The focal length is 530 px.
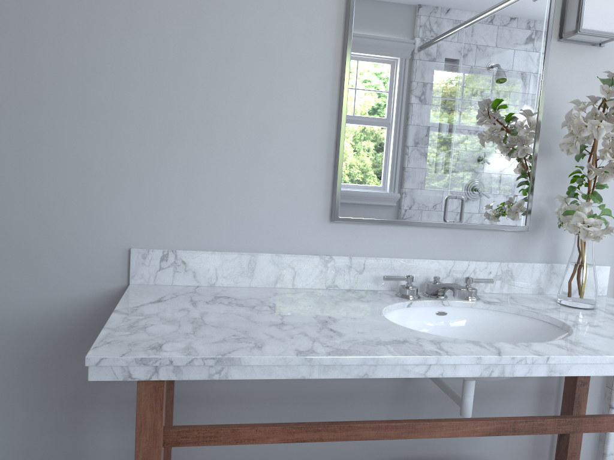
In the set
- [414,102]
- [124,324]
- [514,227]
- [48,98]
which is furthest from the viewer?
[514,227]

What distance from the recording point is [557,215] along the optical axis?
177cm

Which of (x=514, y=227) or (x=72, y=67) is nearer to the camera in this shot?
(x=72, y=67)

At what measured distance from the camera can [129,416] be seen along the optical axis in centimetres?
167

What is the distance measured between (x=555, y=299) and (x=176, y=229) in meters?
1.28

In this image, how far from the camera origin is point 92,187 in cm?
157

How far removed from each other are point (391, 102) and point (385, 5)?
11.6 inches

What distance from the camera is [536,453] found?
1.98 metres

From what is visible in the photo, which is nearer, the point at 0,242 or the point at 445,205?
the point at 0,242

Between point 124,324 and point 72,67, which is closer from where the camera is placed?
point 124,324

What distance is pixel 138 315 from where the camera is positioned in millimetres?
1286

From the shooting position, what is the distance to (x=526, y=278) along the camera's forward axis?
1858 mm

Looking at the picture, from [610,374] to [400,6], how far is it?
3.89 feet

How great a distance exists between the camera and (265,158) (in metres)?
1.66

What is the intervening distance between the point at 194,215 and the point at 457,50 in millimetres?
987

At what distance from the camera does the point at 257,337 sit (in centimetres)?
118

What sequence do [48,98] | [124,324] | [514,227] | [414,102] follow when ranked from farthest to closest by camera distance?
1. [514,227]
2. [414,102]
3. [48,98]
4. [124,324]

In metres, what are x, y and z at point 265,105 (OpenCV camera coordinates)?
(-0.13, -0.38, 1.64)

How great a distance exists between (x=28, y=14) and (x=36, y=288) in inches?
30.8

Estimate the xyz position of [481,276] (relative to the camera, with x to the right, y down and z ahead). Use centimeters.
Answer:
(60, 16, 182)

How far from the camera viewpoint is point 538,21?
174 cm

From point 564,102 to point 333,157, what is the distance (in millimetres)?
836

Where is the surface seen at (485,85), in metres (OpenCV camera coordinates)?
(0.58, -0.47, 1.74)
